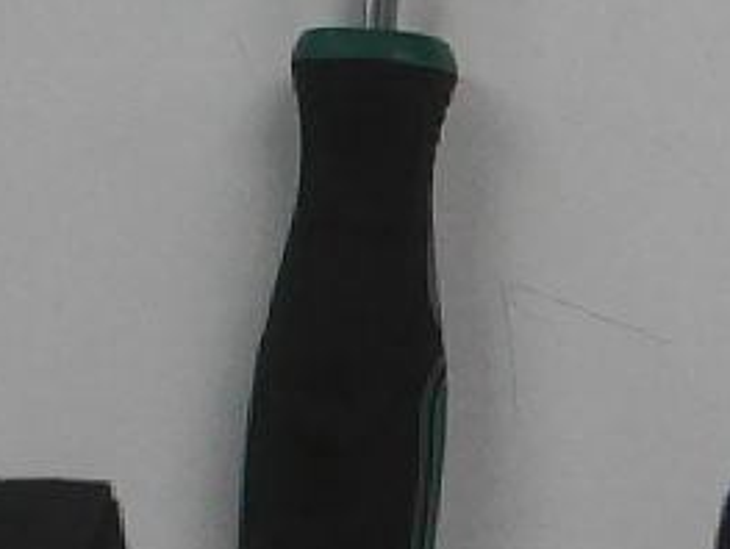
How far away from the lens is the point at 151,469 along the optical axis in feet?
0.772

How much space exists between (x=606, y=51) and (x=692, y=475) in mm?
71

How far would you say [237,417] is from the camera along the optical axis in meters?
0.233

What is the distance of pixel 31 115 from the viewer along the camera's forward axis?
9.13 inches

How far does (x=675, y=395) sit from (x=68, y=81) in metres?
0.113

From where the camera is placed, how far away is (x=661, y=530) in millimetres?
228

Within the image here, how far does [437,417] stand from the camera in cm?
21.8

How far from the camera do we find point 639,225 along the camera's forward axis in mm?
224

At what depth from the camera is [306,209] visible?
0.216 meters

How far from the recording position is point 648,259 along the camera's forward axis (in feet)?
0.737

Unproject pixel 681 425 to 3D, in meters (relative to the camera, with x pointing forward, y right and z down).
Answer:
(0.226, 0.052, 0.025)

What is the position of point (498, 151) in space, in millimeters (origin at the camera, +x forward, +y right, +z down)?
(226, 22, -20)

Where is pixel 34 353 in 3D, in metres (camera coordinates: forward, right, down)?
(0.235, -0.055, 0.013)

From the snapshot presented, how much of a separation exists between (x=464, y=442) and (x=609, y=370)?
2.7 centimetres

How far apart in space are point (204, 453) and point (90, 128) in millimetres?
58

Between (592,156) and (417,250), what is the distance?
0.034m

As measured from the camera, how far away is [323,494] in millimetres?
211

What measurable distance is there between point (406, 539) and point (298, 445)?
0.022 meters
